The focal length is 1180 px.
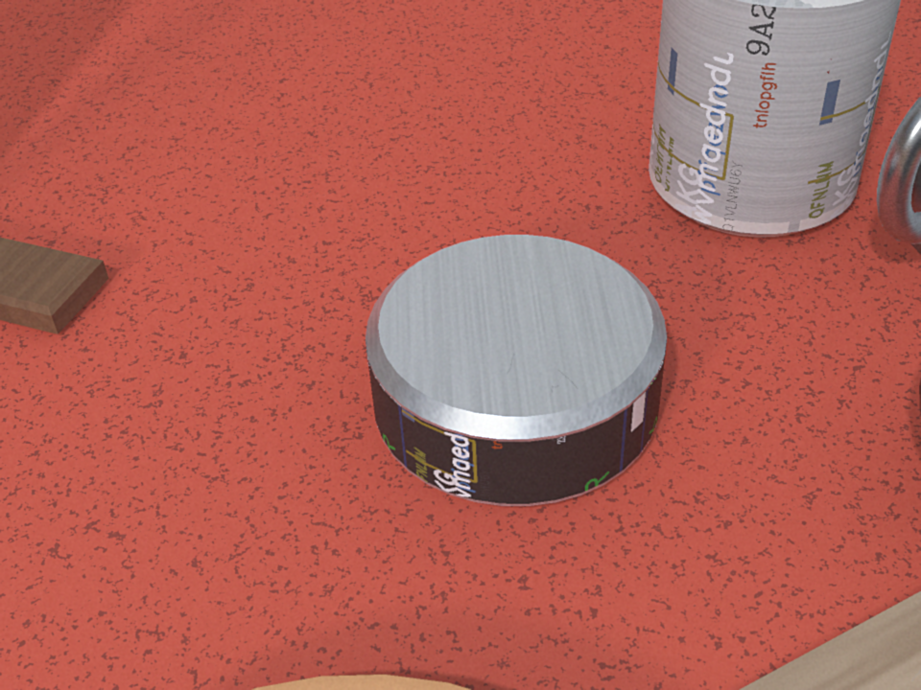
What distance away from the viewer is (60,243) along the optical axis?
424mm

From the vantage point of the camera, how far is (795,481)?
330 millimetres

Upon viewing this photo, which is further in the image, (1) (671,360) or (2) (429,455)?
(1) (671,360)

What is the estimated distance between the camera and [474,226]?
0.422 metres

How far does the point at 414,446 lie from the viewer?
0.322 meters

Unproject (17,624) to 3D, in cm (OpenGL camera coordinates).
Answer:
(-11.4, -7.2, -30.5)

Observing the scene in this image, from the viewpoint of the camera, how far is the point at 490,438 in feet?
1.000

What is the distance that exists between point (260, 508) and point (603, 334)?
10.7 cm

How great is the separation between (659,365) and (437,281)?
0.070 meters

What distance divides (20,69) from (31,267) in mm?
164

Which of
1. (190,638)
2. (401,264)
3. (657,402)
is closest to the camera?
(190,638)

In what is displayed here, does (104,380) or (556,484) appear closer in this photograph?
(556,484)

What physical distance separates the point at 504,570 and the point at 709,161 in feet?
0.530

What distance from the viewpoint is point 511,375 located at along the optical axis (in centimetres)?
31.5

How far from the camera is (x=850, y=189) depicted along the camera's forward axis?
1.332 feet

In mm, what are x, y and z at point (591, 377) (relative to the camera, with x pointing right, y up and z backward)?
(35, -9, -314)

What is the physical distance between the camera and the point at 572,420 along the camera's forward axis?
12.02 inches
